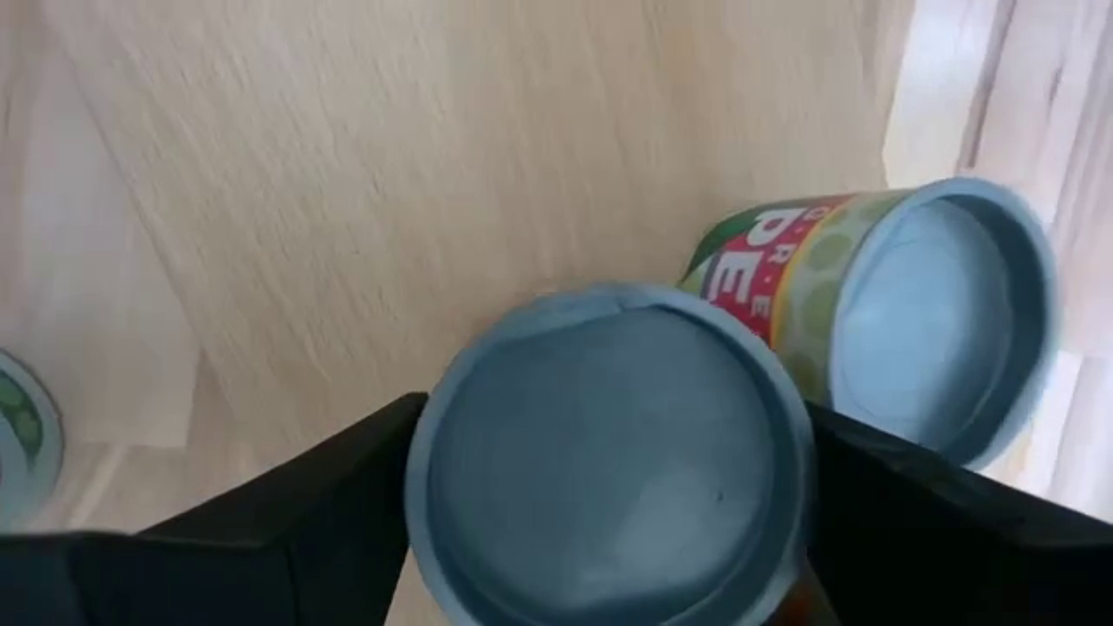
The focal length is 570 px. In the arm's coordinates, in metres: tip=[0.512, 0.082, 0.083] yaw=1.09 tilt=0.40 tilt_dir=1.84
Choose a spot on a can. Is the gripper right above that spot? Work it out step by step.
Can: at (609, 461)
Going straight down, the gripper lands at: (607, 412)
Offset right in the image ≈ -0.007 m
Offset up in the image ≈ -0.004 m
Image right, in the arm's axes = (cos(yaw), sin(yaw)) = (cos(1.09), sin(1.09)) = (0.462, 0.887)
Image up, in the arm's axes = (-sin(yaw), cos(yaw)) = (-0.887, 0.462)
Move = offset right × image right + offset up × image up = -0.007 × (0.462, 0.887) + (-0.004) × (-0.887, 0.462) = (0.000, -0.008) m
Goal = tip + move = (0.512, 0.082) + (0.000, -0.008) = (0.512, 0.074) m
Distance to move = √(0.000² + (-0.008)²) = 0.008 m
Lined up (within 0.02 m)? 0.008 < 0.02, so yes
